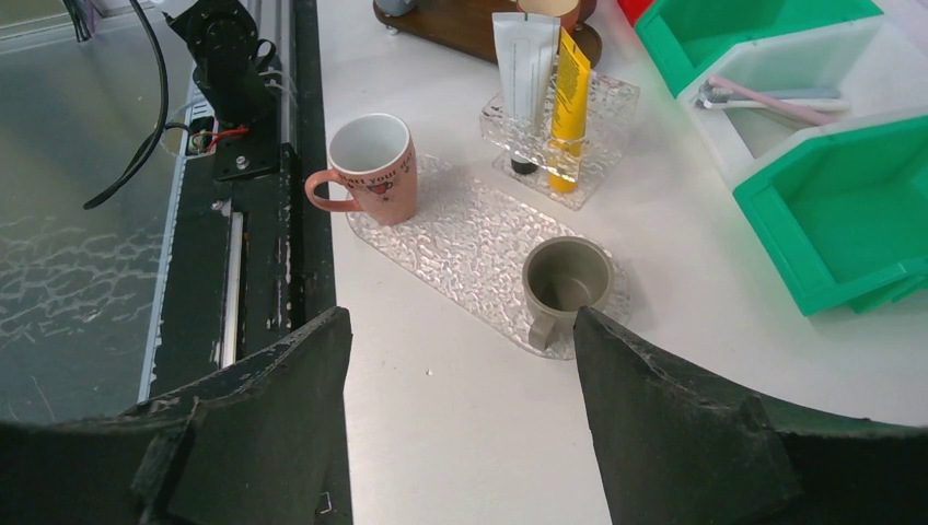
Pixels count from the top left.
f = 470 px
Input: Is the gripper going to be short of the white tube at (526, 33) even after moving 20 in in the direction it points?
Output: no
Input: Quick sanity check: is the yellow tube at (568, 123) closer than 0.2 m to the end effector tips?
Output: no
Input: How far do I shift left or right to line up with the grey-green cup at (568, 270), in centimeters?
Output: right 8.3 cm
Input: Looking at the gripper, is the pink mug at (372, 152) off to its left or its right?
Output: left
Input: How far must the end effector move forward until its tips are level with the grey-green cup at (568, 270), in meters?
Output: 0.152 m
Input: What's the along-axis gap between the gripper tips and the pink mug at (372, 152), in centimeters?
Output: 25.4 cm
